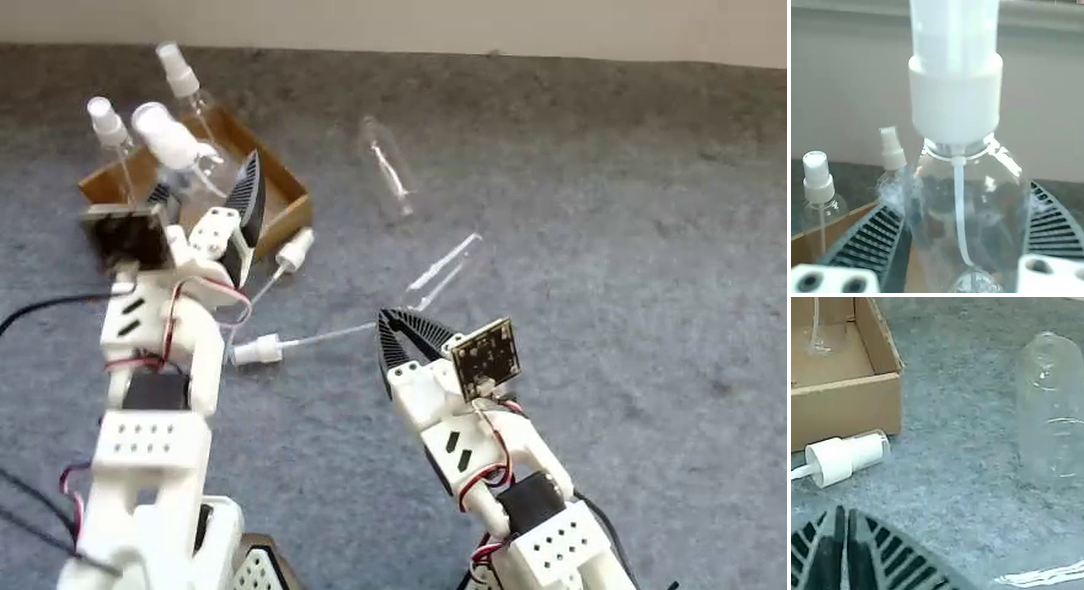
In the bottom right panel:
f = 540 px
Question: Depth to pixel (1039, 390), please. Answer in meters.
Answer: 0.332 meters.

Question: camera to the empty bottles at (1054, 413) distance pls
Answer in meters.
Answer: 0.318 meters.

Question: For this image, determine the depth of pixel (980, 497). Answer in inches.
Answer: 10.8 inches.

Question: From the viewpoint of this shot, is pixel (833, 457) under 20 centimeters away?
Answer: No.

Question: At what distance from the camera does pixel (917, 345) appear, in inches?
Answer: 15.1 inches.

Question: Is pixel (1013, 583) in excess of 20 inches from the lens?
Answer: No.

